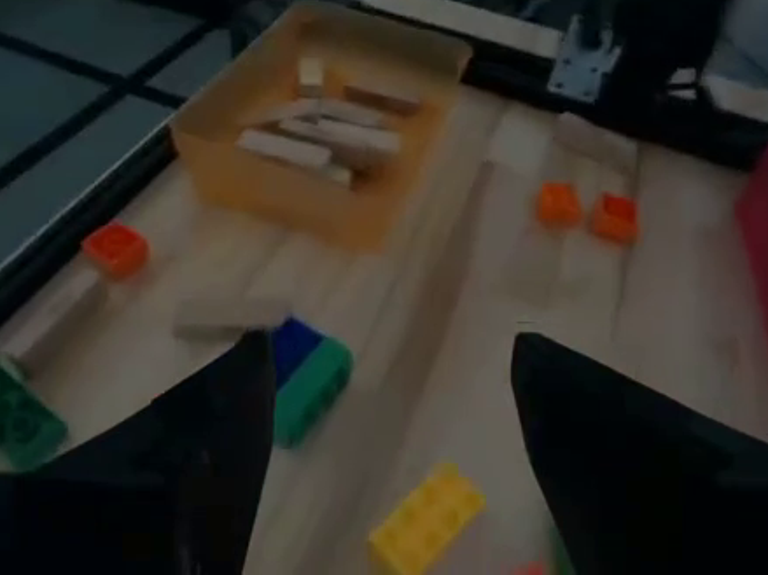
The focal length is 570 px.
How much do the fingers need to go left or right to get in line with the plain tan wooden block at x=69, y=310?
(A) left by 19 centimetres
(B) right by 19 centimetres
=> (A)
Could you tell me how far to the left or right the square blue brick at x=298, y=338 is from the fingers?
(A) right by 4 centimetres
(B) left by 4 centimetres
=> (B)
Next target the green block at x=25, y=429: what gripper-frame move gets the fingertips there?
(A) right by 19 centimetres, up by 14 centimetres and forward by 17 centimetres
(B) left by 19 centimetres, down by 14 centimetres and forward by 17 centimetres
(C) right by 19 centimetres, down by 14 centimetres and forward by 17 centimetres
(D) left by 19 centimetres, up by 14 centimetres and forward by 17 centimetres
=> (B)
What's the depth to the plain tan wooden block at x=69, y=310?
(A) 78 centimetres
(B) 36 centimetres
(C) 17 centimetres
=> (B)
